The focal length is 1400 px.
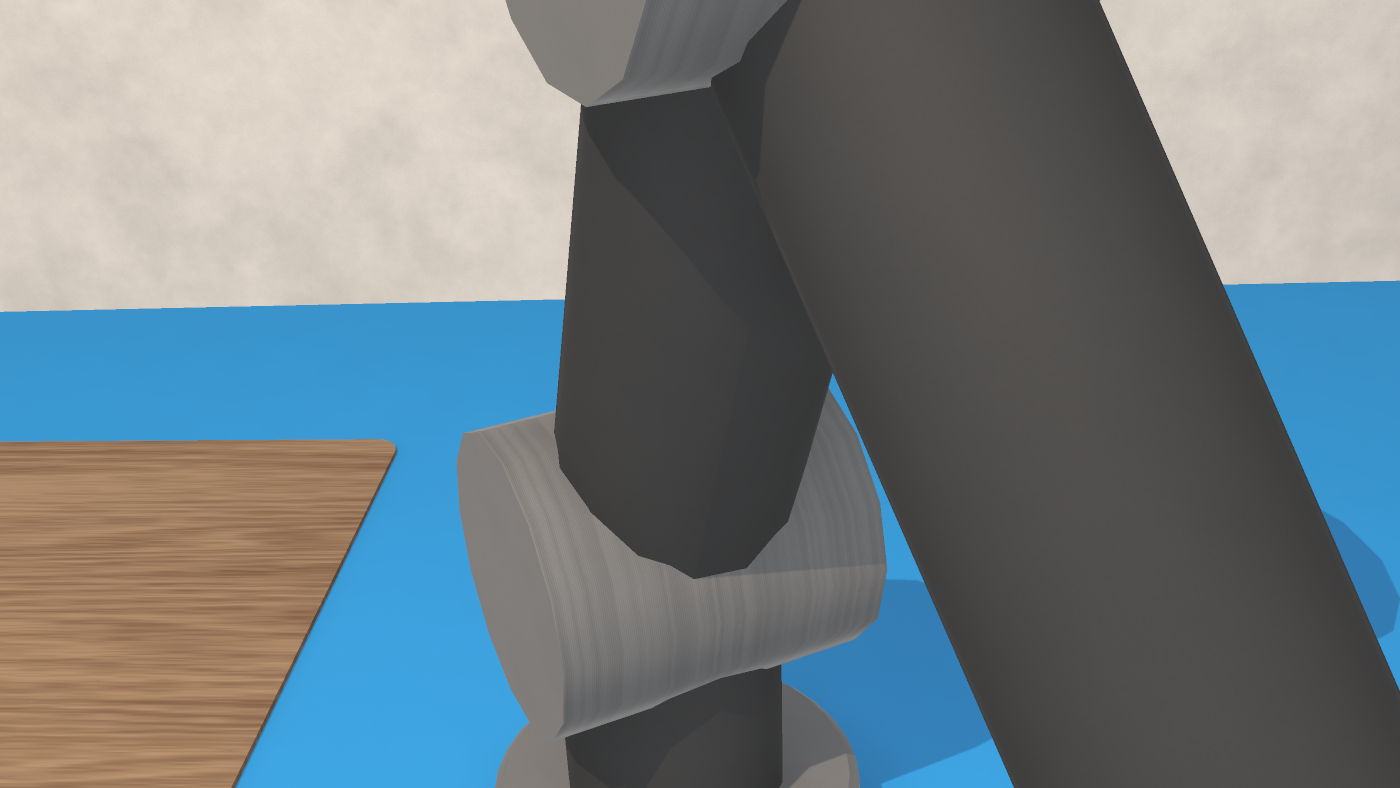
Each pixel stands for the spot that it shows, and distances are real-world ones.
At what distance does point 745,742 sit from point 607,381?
0.173 meters

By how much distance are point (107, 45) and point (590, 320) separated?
2.780 feet

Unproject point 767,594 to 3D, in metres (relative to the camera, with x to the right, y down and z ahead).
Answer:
(0.022, 0.066, 0.459)

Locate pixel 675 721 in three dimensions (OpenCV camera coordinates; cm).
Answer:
(-0.8, 11.3, 48.5)

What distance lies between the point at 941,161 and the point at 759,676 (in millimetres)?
270

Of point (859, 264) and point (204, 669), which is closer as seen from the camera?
point (859, 264)

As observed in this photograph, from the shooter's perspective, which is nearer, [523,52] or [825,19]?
[825,19]

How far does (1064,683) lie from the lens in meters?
0.278

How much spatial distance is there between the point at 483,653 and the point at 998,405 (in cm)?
45.2

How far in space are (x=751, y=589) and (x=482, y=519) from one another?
10.0cm

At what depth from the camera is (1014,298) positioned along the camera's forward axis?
0.268 meters

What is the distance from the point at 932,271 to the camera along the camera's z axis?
27.1 centimetres

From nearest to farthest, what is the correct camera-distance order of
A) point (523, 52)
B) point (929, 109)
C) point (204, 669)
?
point (929, 109) < point (204, 669) < point (523, 52)

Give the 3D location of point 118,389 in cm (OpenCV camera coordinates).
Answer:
(-39.1, -0.3, 94.4)

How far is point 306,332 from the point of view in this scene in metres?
1.017

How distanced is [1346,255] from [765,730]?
0.832m

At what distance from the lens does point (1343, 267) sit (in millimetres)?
1139

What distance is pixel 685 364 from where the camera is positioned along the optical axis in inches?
14.82

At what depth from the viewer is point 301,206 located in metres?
1.136

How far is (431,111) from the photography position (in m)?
1.097

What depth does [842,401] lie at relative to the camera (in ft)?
2.929

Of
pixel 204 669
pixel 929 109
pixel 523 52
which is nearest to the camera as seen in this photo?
pixel 929 109

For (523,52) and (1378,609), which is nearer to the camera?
(1378,609)
